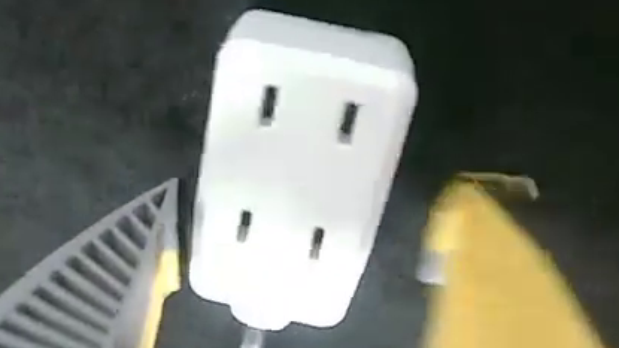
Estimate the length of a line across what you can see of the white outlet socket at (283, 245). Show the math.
Real size ≈ 3.1 cm
Edge pixels: (192, 227), (366, 262)
Size in pixels = √((366 − 192)² + (262 − 227)²) = 177 px
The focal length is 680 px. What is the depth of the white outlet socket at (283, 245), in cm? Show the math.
Distance = focal length × real size / size in pixels = 680 × 3.1 / 177 = 11.9 cm
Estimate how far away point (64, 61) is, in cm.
13.6
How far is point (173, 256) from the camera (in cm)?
11.3
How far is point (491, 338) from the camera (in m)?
0.086
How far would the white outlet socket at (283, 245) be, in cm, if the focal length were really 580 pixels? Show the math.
Distance = focal length × real size / size in pixels = 580 × 3.1 / 177 = 10.2 cm
